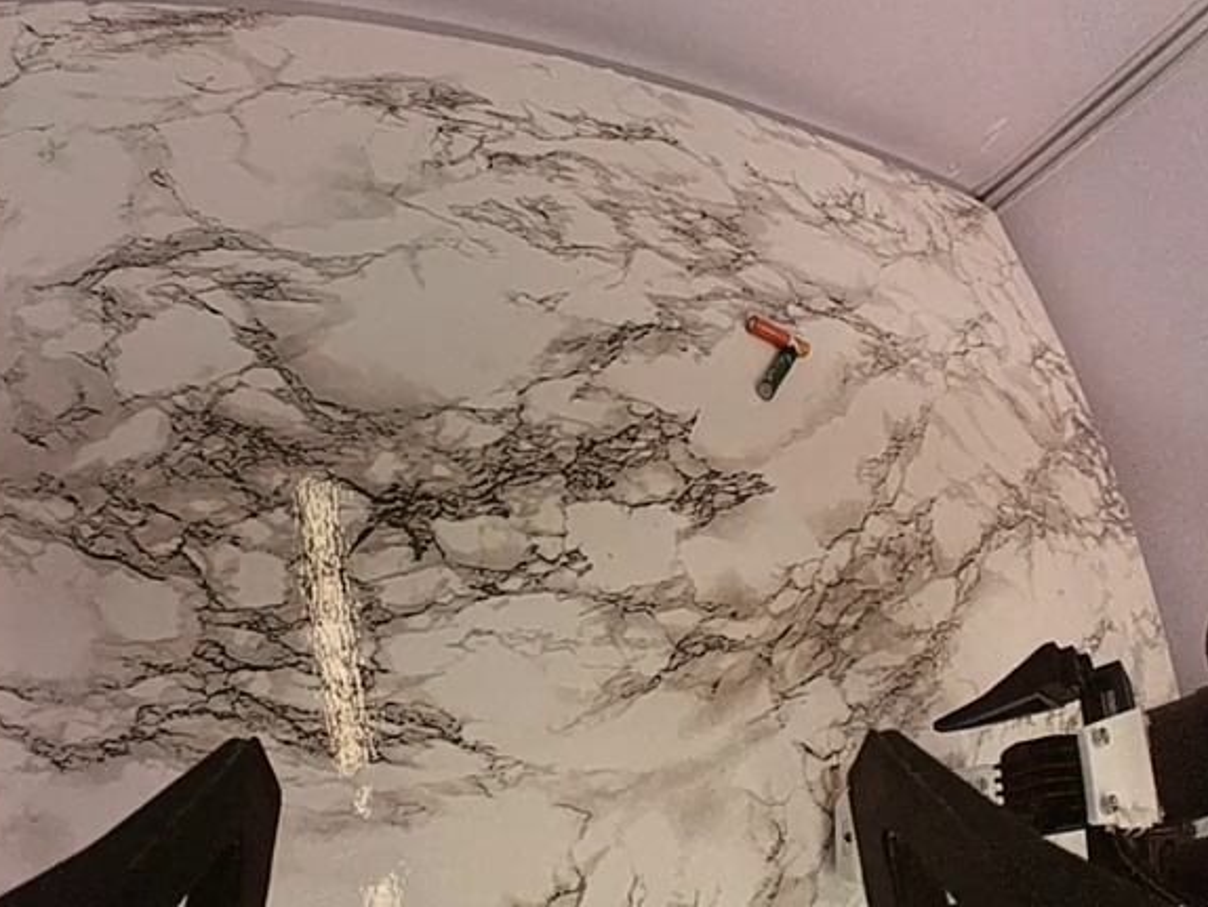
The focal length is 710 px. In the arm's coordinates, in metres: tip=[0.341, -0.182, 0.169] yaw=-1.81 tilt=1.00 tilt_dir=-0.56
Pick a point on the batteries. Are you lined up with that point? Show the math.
Batteries: pixel (779, 367)
Spot straight below the gripper: (361, 775)
Gap right in the picture: about 0.213 m
Gap up in the picture: about 0.218 m
Picture right, in the arm's axes = (cos(yaw), sin(yaw)) = (cos(-1.81), sin(-1.81)) = (-0.237, -0.972)
Picture up, in the arm's axes = (-sin(yaw), cos(yaw)) = (0.972, -0.237)
Move = gap right * picture right + gap up * picture up = 0.213 * (-0.237, -0.972) + 0.218 * (0.972, -0.237) = (0.161, -0.259) m
Target = tip + move = (0.341, -0.182) + (0.161, -0.259) = (0.502, -0.441) m
Distance to move = sqrt(0.161^2 + (-0.259)^2) = 0.305 m
Lined up (within 0.02 m)? 0.305 >= 0.02, so no
